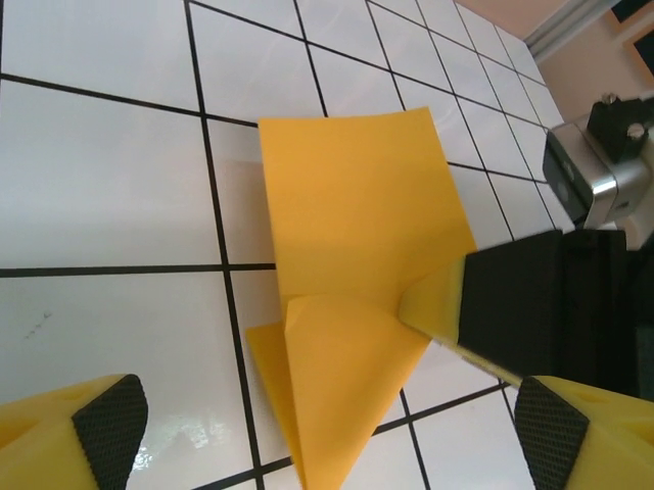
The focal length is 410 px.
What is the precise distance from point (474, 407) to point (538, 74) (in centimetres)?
60.3

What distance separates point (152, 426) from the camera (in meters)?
0.17

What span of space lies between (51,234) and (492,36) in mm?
653

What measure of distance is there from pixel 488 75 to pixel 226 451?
0.55 meters

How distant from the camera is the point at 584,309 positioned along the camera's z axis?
140 mm

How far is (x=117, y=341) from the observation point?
17.4 cm

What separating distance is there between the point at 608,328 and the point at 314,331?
0.11 meters

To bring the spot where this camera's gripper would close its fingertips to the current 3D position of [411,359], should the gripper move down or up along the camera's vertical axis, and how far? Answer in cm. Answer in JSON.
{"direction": "down", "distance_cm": 2.0}

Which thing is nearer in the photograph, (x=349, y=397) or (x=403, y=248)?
(x=349, y=397)

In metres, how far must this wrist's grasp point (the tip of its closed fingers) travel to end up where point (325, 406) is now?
0.10

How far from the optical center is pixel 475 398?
28.0 centimetres

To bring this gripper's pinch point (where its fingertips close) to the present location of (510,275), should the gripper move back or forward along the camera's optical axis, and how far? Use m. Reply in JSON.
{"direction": "forward", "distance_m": 0.056}

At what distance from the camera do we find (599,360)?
0.434 feet

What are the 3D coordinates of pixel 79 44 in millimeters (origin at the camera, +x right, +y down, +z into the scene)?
(-136, -112, 221)

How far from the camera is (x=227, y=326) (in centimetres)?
20.4

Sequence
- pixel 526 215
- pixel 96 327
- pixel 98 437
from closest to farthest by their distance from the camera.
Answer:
pixel 98 437 → pixel 96 327 → pixel 526 215

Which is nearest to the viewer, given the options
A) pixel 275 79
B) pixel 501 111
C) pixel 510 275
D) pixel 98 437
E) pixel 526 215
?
pixel 98 437

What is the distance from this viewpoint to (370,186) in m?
0.22

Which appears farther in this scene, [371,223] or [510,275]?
[371,223]

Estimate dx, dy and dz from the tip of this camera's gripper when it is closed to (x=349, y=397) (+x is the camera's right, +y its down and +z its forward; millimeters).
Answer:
(10, 35, 92)

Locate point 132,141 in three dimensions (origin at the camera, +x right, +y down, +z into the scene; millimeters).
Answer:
(-103, -57, 215)

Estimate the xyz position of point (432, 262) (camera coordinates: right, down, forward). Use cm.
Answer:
(5.8, 0.8, 21.8)

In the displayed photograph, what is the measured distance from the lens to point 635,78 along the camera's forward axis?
2.084 feet

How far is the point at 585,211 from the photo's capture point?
0.17 meters

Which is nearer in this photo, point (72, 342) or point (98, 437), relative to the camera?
point (98, 437)

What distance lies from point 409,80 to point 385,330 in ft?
0.99

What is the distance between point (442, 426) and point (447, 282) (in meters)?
0.14
